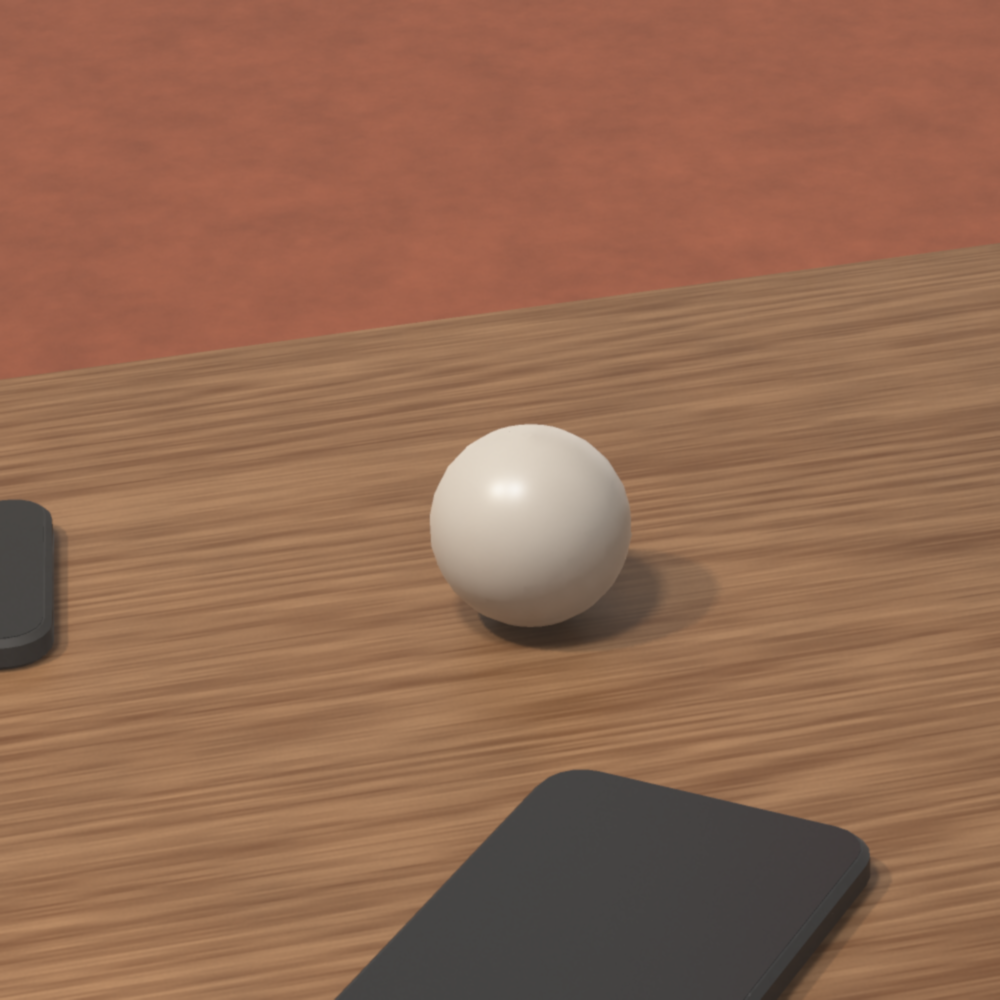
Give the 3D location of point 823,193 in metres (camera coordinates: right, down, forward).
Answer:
(0.279, -0.264, 3.508)

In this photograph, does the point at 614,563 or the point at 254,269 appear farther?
the point at 254,269

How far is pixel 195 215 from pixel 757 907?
2.731 metres

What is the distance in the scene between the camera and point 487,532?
93.0cm

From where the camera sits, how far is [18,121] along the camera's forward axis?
3.735m

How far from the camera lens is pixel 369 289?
337.1cm

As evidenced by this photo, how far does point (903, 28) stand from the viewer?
3.847 meters

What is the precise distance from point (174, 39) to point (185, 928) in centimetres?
311.1

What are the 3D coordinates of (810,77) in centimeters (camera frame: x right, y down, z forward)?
(28.6, -38.9, 374.7)

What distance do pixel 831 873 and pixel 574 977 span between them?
0.210 feet

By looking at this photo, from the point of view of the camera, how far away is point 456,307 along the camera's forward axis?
3332 mm

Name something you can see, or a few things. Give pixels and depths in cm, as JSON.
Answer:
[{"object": "ball", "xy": [530, 525], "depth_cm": 92.8}]

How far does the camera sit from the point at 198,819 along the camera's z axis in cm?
88.7

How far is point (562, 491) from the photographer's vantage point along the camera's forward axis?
0.930 meters

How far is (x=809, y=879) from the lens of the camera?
2.756 feet

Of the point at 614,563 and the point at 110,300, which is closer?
the point at 614,563

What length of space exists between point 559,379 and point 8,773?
0.749 feet

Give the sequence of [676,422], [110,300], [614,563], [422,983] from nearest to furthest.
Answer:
[422,983] → [614,563] → [676,422] → [110,300]
